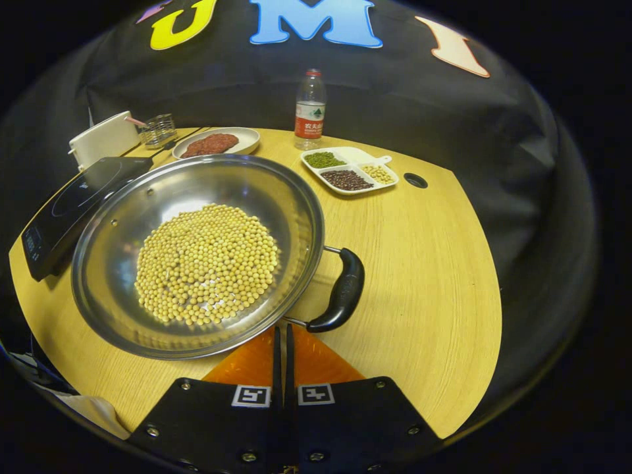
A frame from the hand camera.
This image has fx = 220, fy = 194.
Prompt: What's the z-distance of point x=361, y=131 from the camera? Round it.
Response: 0.48 m

Prompt: Could you estimate how far point x=154, y=180 is from the camera? Round it.
Response: 0.21 m

Prompt: Find the depth of point x=228, y=273. Round it.
Response: 0.19 m

Prompt: What's the z-distance of point x=342, y=209 from the camera? Round it.
Response: 0.30 m

Prompt: how far is point x=154, y=180 from point x=361, y=131 in real life
Round it.
Response: 0.48 m

Prompt: How far away does point x=422, y=230 sit from the point where this was shot? Round it.
Response: 0.29 m

Prompt: How far back from the lens is point x=318, y=155? Round it.
Response: 0.40 m

